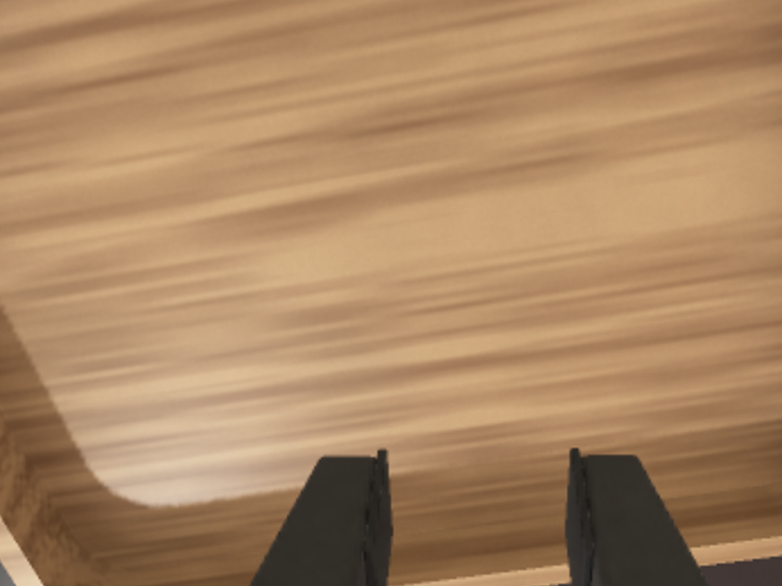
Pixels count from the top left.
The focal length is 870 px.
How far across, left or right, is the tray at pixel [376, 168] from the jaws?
Left 2.1 centimeters.
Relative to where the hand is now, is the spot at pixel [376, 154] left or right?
Left.
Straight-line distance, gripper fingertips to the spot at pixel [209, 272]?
About 10.1 centimeters.
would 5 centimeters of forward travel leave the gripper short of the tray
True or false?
True.
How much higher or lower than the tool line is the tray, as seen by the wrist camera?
Up 1.4 centimeters.
